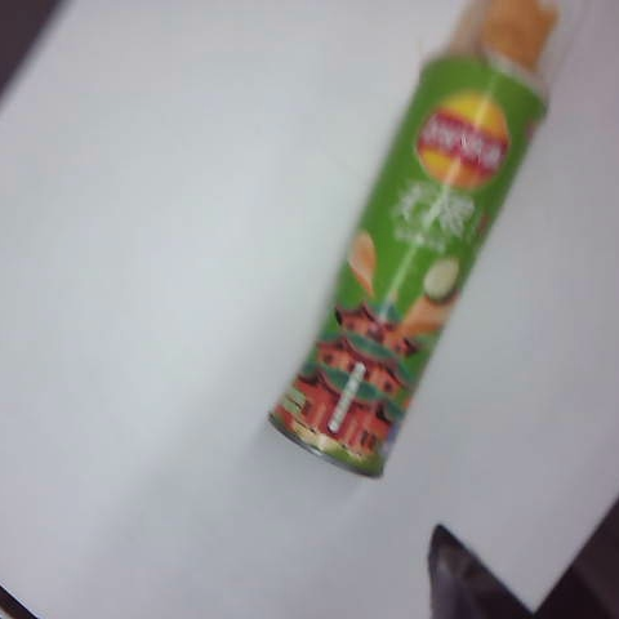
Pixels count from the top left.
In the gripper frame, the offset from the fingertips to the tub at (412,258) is 0.083 metres to the right, 0.035 metres down and 0.195 metres forward.
